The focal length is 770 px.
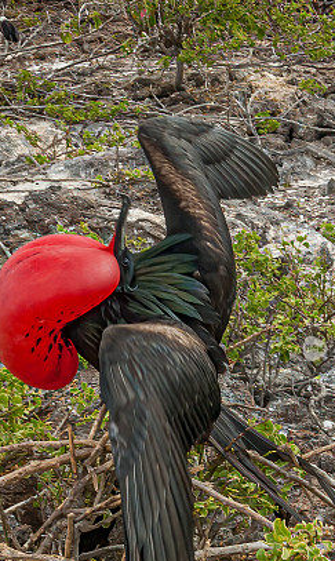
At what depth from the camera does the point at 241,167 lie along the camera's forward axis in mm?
2096

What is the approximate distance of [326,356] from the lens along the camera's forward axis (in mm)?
2554

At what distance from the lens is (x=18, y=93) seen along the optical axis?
446 centimetres

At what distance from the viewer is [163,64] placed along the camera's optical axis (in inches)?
180

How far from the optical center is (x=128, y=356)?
3.74ft

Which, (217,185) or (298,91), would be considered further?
(298,91)

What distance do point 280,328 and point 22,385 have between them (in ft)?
2.51

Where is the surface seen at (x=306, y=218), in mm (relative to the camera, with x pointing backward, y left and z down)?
(-3415, -610, -268)

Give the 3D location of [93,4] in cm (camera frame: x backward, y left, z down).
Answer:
(-603, 56, -206)

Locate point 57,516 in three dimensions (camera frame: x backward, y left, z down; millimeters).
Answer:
(-1388, 203, 432)

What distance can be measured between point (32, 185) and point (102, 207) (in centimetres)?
40

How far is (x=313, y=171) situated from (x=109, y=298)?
106 inches

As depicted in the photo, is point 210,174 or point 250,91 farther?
point 250,91

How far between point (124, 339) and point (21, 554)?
36 centimetres

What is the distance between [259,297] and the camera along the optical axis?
7.35 ft

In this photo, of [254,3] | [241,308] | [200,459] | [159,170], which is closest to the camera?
[200,459]

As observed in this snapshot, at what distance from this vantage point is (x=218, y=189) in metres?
2.04

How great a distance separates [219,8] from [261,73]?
77cm

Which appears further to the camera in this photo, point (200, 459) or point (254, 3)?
point (254, 3)

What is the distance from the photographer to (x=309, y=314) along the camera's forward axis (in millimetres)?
2451

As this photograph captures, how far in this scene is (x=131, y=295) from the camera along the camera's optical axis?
1.48 meters

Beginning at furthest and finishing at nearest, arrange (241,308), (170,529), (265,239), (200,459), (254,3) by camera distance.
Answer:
(254,3), (265,239), (241,308), (200,459), (170,529)

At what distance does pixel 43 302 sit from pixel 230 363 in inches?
42.8
